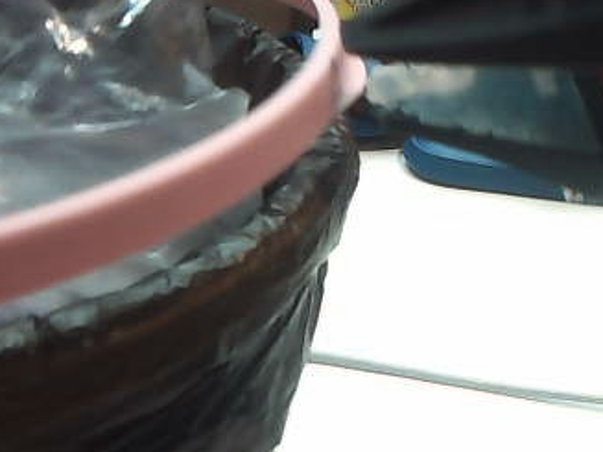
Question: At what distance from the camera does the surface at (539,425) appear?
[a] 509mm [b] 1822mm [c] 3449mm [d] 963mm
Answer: a

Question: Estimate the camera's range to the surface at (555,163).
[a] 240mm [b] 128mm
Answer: a

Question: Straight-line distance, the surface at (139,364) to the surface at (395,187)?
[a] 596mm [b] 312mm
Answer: a

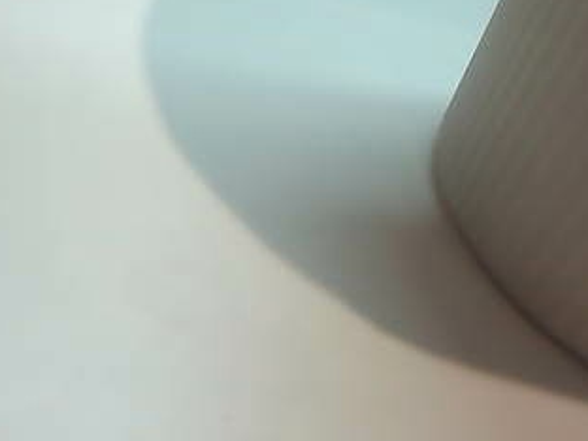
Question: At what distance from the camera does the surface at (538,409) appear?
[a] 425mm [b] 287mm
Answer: b

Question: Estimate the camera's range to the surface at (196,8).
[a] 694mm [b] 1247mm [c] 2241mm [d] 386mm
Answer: d

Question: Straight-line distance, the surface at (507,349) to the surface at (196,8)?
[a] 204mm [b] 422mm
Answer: a

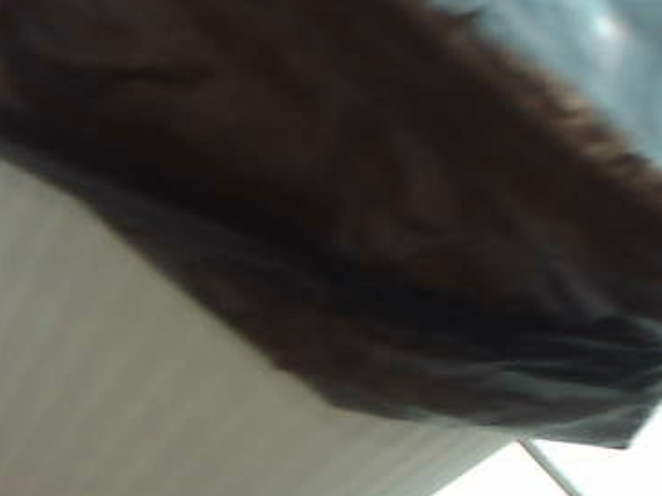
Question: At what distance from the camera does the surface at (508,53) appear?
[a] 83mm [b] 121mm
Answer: b

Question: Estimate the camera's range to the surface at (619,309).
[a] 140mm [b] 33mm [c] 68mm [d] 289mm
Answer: a

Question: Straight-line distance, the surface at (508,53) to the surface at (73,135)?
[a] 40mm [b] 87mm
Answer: b

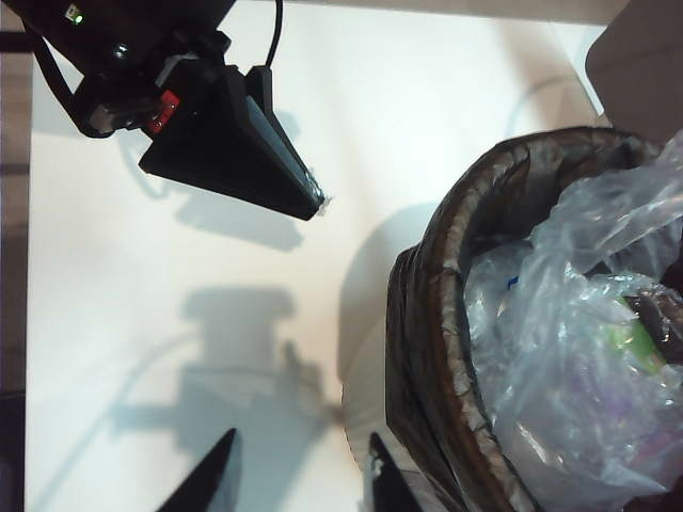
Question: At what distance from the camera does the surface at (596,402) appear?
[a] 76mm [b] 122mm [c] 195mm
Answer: c

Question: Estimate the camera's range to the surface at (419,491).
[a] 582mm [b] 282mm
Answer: b

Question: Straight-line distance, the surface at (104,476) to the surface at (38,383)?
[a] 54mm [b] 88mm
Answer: b

